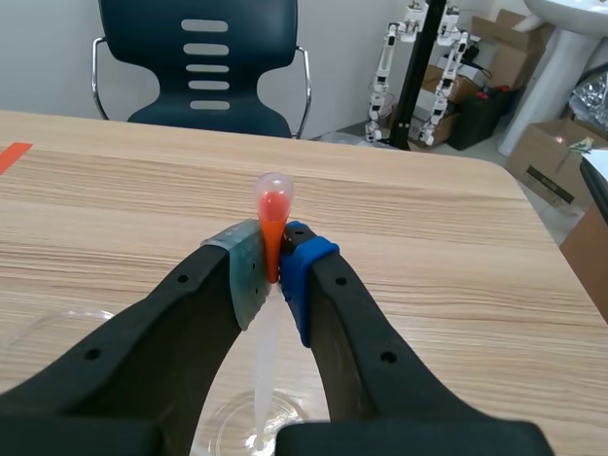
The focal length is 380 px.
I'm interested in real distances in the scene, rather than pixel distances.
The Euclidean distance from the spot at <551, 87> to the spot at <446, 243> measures 1.73m.
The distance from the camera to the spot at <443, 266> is 0.32m.
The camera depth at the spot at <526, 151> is 1.64m.
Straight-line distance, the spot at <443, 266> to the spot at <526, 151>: 1.61m.
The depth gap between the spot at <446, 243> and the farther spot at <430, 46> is 1.09m.
